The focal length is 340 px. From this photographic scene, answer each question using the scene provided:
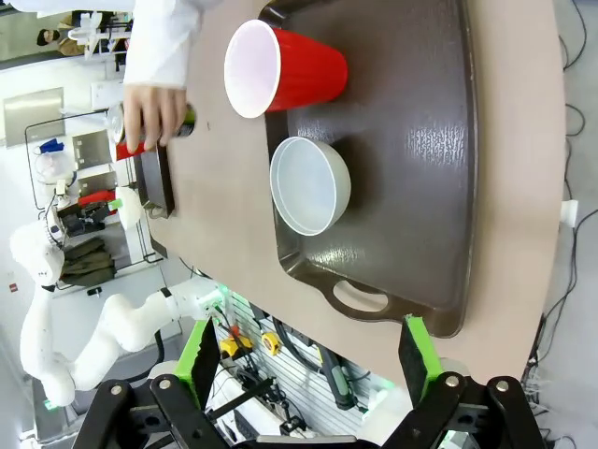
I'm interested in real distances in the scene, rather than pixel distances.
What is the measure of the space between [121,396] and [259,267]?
1.730 feet

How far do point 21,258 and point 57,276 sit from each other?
0.119m

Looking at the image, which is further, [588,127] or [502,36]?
[588,127]

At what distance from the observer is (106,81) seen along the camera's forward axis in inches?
136.66

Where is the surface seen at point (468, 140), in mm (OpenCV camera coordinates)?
(148, -82, 272)

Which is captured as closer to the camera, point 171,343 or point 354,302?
point 354,302

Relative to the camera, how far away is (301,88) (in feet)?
1.005

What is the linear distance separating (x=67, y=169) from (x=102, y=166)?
1.643 ft

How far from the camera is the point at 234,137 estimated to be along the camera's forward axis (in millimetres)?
562

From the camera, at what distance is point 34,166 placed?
306.2cm

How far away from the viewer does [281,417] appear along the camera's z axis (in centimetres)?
102.0

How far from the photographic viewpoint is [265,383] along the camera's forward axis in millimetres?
866

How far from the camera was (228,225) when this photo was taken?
657 mm

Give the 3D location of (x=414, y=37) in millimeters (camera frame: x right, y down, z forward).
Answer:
(106, -186, 277)

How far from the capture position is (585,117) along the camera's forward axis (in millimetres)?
760

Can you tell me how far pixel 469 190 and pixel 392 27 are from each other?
178 millimetres

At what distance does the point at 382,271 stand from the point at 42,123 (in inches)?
172.38

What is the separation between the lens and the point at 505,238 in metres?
0.269

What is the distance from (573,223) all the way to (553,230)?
0.947 m

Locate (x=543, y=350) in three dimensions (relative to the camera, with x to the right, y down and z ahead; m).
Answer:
(0.933, 0.460, 1.030)

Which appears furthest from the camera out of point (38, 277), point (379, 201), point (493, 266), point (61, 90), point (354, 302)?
point (61, 90)

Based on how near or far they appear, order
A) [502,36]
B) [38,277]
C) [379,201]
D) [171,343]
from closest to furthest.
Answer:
[502,36], [379,201], [38,277], [171,343]

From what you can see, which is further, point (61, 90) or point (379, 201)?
point (61, 90)
